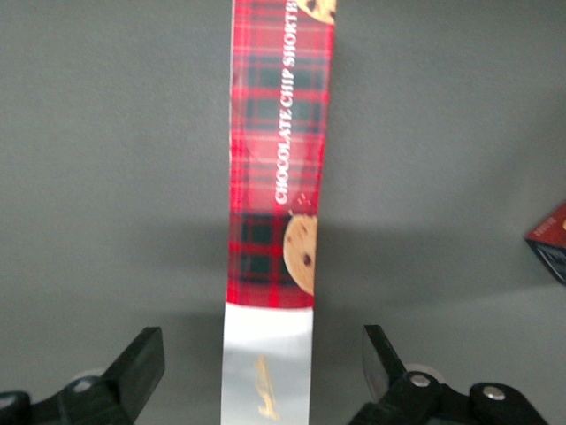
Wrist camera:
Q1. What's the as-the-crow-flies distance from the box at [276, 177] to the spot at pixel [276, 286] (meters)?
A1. 0.05 meters

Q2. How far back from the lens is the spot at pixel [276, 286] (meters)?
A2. 0.14 meters

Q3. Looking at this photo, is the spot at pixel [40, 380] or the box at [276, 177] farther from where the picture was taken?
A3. the spot at pixel [40, 380]

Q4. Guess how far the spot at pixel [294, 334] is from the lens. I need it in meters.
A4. 0.15 meters

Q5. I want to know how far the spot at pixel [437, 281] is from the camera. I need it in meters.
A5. 0.24 meters

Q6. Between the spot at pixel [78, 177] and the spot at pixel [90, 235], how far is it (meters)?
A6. 0.04 meters

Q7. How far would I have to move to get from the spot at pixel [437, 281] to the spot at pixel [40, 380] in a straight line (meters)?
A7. 0.29 meters

